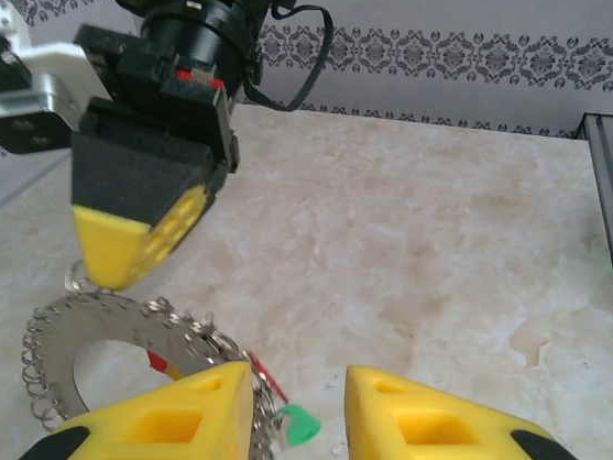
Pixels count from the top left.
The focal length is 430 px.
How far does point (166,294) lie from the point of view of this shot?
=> about 16.7 inches
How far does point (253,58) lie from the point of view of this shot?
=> about 8.9 inches
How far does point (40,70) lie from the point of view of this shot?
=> about 8.1 inches
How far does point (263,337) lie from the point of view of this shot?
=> about 15.0 inches
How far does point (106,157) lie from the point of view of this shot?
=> about 7.3 inches
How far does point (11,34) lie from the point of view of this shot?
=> about 7.9 inches
